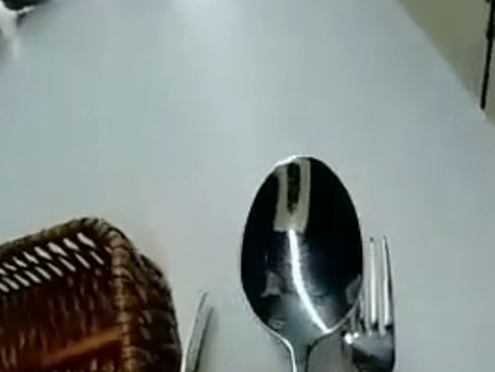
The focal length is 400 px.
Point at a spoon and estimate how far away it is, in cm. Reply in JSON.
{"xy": [303, 243], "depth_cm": 12.8}
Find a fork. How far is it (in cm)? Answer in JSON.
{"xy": [368, 339], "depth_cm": 18.0}
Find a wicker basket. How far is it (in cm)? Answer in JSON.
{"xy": [25, 361], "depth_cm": 17.3}
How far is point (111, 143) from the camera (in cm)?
25.9
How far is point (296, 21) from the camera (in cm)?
31.5
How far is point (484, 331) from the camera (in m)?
0.18
